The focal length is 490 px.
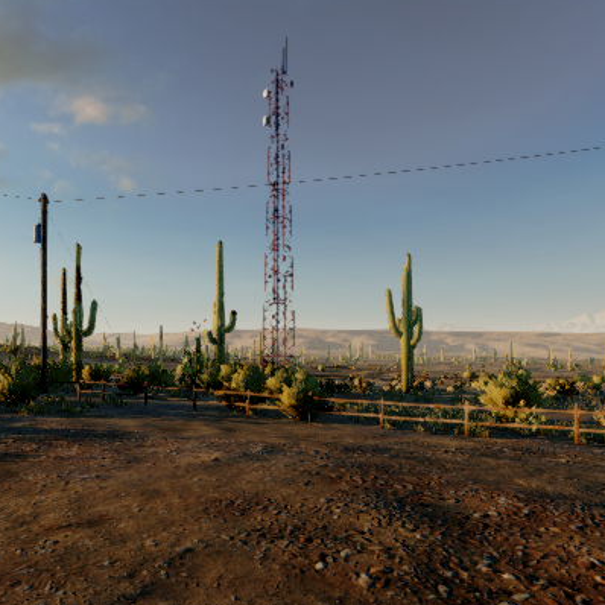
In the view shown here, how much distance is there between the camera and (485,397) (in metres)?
20.4

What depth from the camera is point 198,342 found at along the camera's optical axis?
29.6m

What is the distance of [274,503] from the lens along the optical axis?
590cm

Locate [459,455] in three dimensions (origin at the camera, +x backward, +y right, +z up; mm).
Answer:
(-10027, 3175, -3239)

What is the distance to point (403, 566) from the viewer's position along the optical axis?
4.14 m

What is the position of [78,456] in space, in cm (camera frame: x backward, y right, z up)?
(-859, -429, -301)

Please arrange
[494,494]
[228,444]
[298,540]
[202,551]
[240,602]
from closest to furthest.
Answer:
[240,602] < [202,551] < [298,540] < [494,494] < [228,444]

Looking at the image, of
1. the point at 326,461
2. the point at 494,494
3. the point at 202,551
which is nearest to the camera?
the point at 202,551

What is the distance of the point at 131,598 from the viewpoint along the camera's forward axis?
335 centimetres

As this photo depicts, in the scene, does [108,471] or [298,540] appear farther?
[108,471]

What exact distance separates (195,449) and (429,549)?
21.1 feet

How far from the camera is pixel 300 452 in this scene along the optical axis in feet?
32.0

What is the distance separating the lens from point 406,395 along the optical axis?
31.3 m

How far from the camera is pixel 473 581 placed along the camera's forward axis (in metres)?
3.95

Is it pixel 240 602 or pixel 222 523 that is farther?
pixel 222 523

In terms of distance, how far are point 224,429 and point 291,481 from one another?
7.14m

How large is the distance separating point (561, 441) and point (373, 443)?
5.36 m

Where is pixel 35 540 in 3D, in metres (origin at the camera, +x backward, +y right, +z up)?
(-4.43, -2.71, -2.45)

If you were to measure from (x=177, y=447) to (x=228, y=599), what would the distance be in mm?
6979

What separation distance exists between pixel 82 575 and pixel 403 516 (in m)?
3.48

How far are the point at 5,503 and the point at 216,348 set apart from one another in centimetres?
2439

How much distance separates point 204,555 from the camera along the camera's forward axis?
13.9ft

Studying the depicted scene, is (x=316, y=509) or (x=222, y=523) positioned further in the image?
(x=316, y=509)
